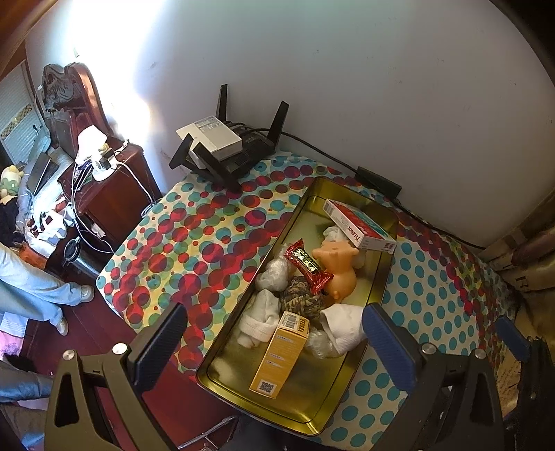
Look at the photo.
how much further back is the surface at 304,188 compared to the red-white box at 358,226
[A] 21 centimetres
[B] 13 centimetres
B
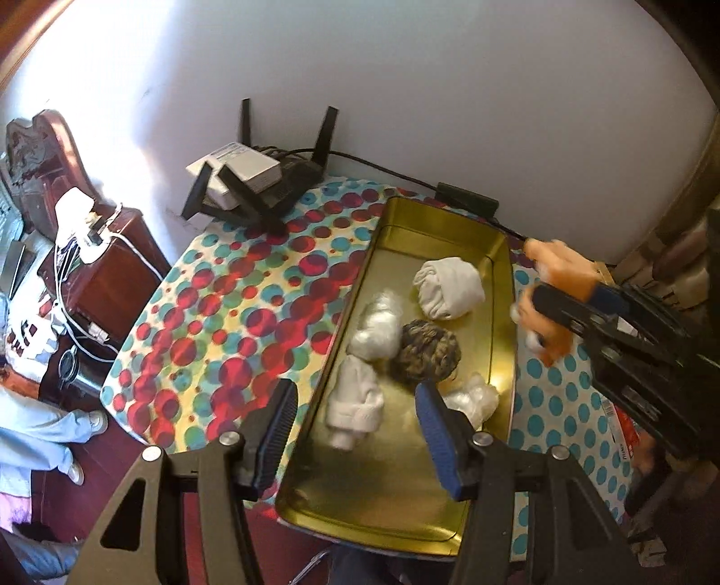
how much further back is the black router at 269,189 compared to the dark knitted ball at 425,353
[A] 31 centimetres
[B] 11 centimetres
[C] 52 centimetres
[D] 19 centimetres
B
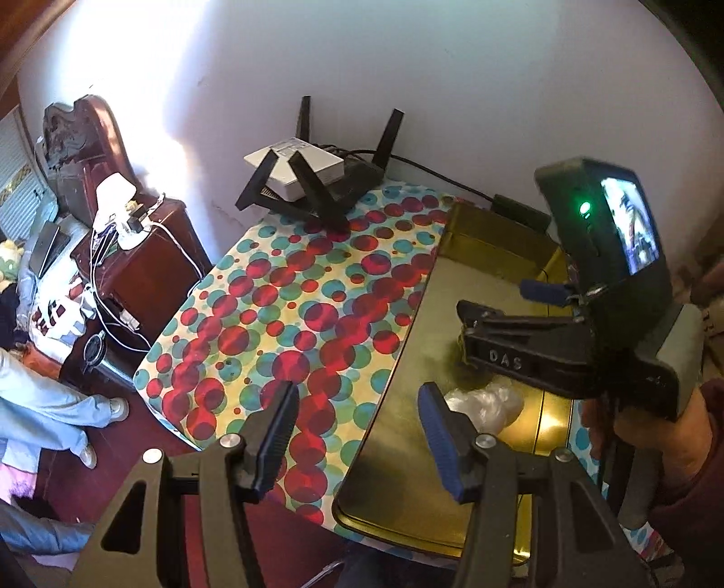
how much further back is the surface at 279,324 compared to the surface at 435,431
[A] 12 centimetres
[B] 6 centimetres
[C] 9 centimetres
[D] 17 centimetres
D
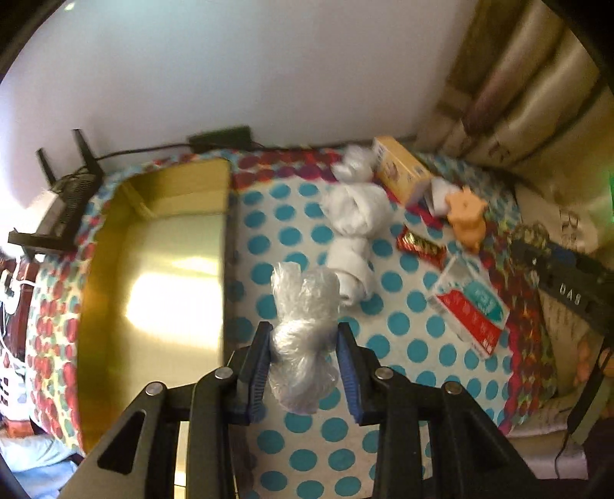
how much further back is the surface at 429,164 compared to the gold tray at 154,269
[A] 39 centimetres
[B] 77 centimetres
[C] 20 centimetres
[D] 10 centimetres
D
